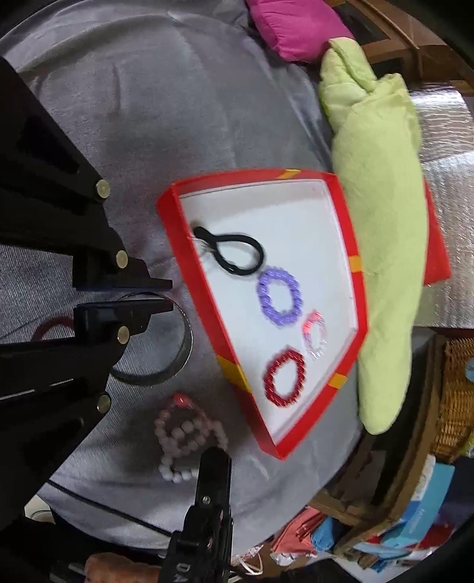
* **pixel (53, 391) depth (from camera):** 51 millimeters
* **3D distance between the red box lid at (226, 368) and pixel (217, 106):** 256 millimeters
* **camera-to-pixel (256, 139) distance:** 212 millimeters
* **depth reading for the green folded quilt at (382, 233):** 282 millimeters
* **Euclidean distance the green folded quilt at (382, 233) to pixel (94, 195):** 373 millimeters
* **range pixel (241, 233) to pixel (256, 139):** 129 millimeters
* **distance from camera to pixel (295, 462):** 255 millimeters
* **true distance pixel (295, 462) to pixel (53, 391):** 349 millimeters
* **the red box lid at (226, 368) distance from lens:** 162 millimeters
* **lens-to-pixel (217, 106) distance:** 178 millimeters
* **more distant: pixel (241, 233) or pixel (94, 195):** pixel (241, 233)
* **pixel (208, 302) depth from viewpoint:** 141 millimeters
